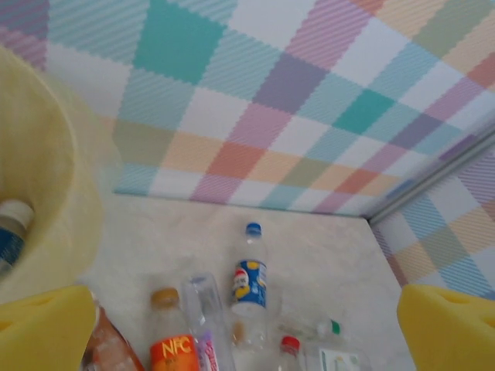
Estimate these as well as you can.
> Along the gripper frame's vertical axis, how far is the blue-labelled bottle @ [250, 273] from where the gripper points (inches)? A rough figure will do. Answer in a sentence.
For the arm to point straight at the blue-labelled bottle @ [250, 273], its up/down shift in the tool frame is 11 in down.
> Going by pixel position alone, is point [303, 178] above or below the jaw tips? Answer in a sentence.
In the image, point [303, 178] is above the jaw tips.
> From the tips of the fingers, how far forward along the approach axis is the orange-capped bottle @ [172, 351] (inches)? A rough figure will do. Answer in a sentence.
To be level with the orange-capped bottle @ [172, 351], the gripper must still advance 7 in.
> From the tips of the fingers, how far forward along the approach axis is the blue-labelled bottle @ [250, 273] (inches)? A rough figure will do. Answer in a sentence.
To be level with the blue-labelled bottle @ [250, 273], the gripper must still advance 13 in.
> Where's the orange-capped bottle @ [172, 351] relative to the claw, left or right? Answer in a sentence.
Relative to the gripper, the orange-capped bottle @ [172, 351] is on the left.
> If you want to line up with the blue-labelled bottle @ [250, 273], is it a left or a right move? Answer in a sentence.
Horizontally, the blue-labelled bottle @ [250, 273] is offset from the gripper to the right.
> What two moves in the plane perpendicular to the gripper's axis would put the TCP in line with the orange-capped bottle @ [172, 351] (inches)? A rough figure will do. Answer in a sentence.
The alignment correction needed for the orange-capped bottle @ [172, 351] in the tool frame is 3 in left and 11 in down.
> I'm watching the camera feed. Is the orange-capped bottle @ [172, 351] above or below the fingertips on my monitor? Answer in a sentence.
In the camera image, the orange-capped bottle @ [172, 351] is below the fingertips.
